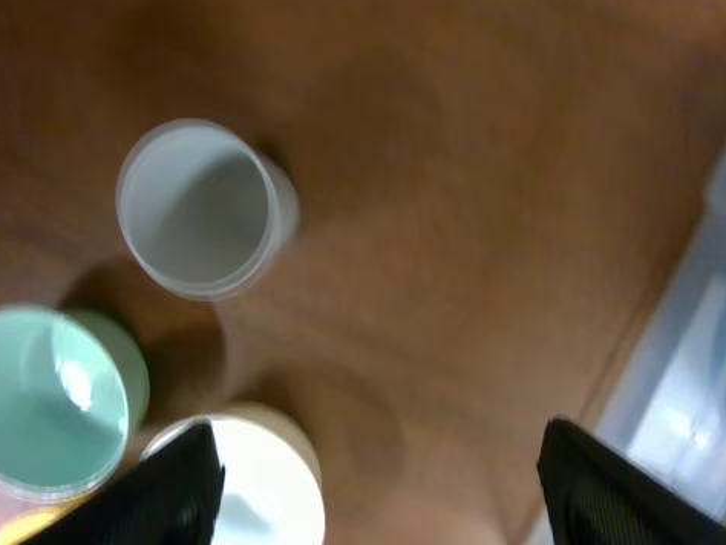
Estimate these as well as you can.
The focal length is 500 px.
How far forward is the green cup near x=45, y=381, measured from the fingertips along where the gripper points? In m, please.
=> 0.207 m
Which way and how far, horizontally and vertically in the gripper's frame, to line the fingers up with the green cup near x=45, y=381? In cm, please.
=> Left 24.0 cm, down 15.2 cm
